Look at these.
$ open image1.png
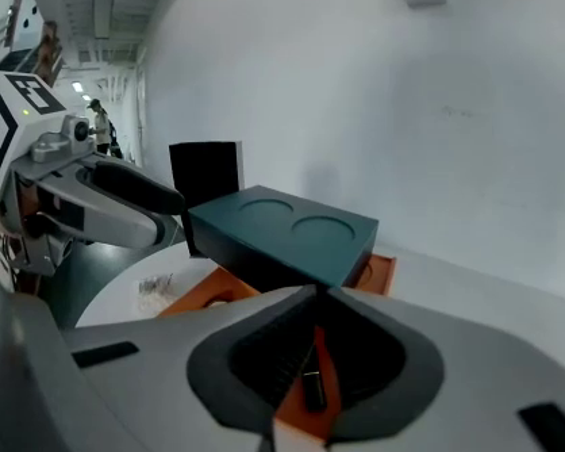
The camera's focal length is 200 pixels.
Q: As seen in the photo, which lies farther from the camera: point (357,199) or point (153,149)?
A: point (153,149)
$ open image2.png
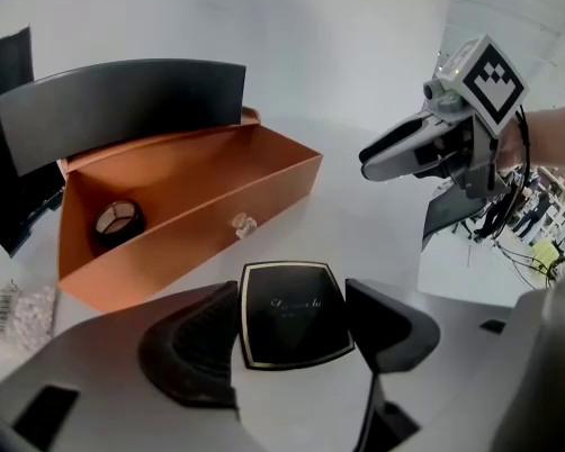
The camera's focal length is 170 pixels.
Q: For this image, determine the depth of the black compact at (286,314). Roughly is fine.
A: 0.11 m
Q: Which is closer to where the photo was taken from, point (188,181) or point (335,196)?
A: point (188,181)
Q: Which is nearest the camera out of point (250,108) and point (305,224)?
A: point (305,224)
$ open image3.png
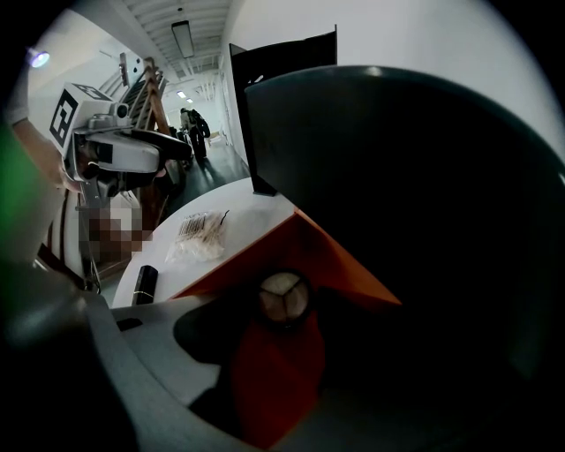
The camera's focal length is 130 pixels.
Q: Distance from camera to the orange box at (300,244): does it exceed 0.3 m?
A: no
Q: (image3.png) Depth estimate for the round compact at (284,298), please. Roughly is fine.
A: 0.09 m
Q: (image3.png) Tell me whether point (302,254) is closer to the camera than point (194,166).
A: yes
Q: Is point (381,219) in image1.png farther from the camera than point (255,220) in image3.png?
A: yes
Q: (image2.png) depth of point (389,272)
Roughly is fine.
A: 0.15 m
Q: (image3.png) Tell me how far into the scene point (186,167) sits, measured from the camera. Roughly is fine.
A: 2.45 m
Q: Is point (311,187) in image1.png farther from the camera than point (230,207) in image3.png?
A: yes
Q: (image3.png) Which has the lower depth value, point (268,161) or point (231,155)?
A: point (268,161)
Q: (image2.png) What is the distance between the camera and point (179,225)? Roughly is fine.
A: 0.09 m
